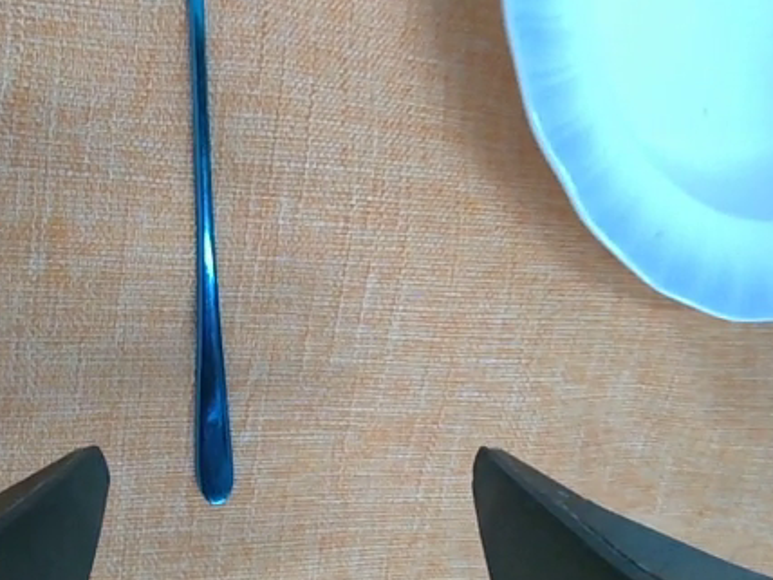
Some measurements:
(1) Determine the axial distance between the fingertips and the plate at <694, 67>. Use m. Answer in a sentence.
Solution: The remaining forward travel before the fingers are even with the plate at <694, 67> is 0.146 m.
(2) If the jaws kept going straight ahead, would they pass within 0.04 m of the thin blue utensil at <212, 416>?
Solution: No
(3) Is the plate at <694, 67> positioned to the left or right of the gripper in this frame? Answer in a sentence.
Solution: In this image, the plate at <694, 67> sits on the gripper's right.
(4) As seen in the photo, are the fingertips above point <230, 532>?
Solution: Yes.
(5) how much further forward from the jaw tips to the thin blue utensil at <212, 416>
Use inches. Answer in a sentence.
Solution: The gripper's remaining advance to be level with the thin blue utensil at <212, 416> is 1.8 in.
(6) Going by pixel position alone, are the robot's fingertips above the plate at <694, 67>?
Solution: No.
